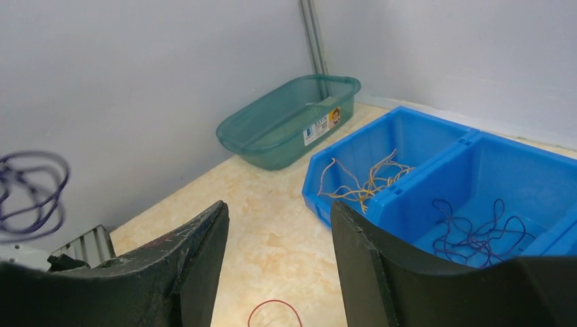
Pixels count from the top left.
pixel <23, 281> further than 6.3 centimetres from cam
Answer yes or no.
no
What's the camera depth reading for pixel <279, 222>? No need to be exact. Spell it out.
fifty-four centimetres
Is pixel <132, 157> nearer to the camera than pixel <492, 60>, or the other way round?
pixel <492, 60>
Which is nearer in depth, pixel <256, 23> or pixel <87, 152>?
pixel <87, 152>
